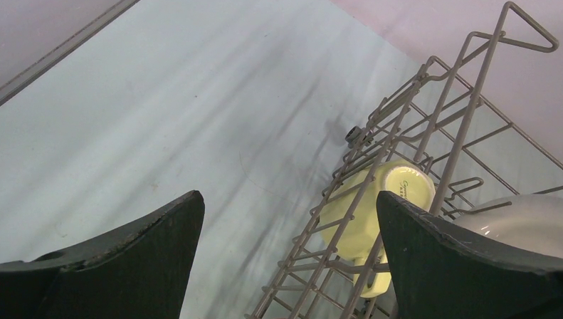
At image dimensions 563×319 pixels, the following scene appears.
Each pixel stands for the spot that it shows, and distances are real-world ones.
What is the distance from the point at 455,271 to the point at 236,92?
376mm

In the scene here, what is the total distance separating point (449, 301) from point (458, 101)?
1.962 feet

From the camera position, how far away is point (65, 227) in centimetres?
29.3

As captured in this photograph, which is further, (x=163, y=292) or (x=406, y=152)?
(x=406, y=152)

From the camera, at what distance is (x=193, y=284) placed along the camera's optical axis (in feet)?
1.01

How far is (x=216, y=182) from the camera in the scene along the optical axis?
1.177 ft

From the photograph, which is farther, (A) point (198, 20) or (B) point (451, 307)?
(A) point (198, 20)

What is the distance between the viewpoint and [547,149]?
629 millimetres

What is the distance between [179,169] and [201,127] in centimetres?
6.0

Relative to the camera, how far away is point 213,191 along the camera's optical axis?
0.35 meters

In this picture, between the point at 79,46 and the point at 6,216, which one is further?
the point at 79,46

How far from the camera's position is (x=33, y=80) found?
0.34 metres

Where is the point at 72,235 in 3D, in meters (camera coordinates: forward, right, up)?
(0.293, -0.197, -0.072)

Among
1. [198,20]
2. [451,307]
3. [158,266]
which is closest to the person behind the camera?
[451,307]

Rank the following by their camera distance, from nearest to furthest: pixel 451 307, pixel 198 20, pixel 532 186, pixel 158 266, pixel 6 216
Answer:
1. pixel 451 307
2. pixel 158 266
3. pixel 6 216
4. pixel 198 20
5. pixel 532 186

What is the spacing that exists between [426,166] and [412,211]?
400 millimetres

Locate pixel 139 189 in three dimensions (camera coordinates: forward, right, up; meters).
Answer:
(0.328, -0.150, -0.032)

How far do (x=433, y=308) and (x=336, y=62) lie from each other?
0.47 meters

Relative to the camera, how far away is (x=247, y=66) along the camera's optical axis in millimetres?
439

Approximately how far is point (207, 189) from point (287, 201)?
0.10 m

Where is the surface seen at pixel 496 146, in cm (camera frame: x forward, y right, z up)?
(56.4, 40.9, 2.5)

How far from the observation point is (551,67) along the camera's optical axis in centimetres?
51.0

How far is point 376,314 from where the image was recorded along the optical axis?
359 mm
